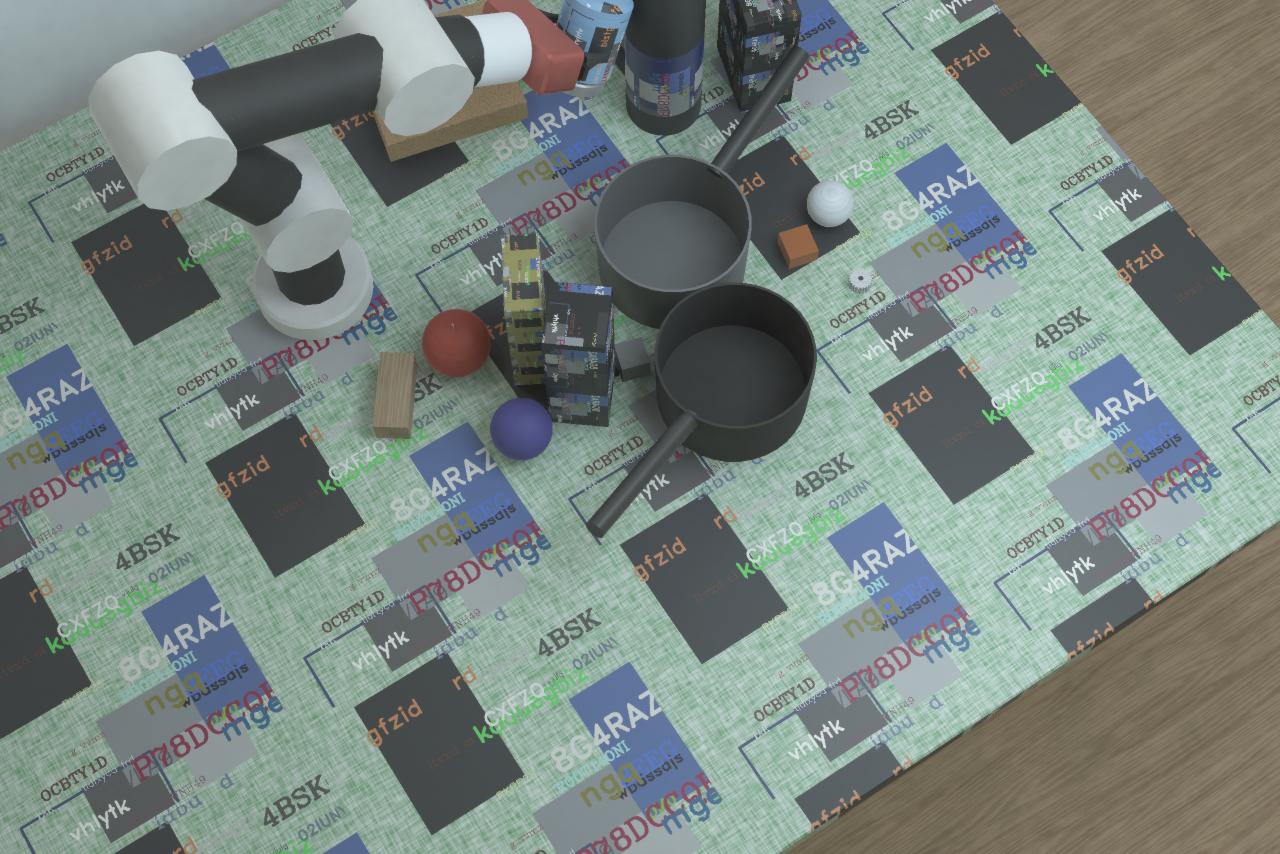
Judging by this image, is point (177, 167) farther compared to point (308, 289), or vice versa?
point (308, 289)

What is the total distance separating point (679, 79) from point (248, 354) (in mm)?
563

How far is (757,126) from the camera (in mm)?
2160

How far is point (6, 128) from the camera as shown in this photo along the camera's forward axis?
2.287 metres

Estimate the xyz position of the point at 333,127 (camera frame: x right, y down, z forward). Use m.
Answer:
(-0.355, -0.347, 2.280)

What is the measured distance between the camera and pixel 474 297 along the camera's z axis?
2.190 metres

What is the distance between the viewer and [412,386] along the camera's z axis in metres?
2.121

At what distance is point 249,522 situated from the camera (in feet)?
6.835

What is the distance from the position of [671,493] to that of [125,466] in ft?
1.923

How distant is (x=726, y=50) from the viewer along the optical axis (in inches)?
89.40

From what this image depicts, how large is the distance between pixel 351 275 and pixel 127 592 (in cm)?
41.8

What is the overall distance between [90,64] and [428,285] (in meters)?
0.487

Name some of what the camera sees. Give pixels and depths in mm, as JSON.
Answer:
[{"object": "pot", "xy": [681, 218], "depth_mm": 2225}, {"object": "ball", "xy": [830, 203], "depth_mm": 2181}]

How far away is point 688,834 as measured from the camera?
6.393 ft

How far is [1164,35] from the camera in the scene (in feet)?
10.853

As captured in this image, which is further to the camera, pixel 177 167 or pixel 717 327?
pixel 717 327

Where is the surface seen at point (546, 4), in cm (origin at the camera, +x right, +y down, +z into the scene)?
(-11.2, -50.4, 234.8)

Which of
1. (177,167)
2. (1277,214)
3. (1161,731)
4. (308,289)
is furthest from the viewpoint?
(1277,214)
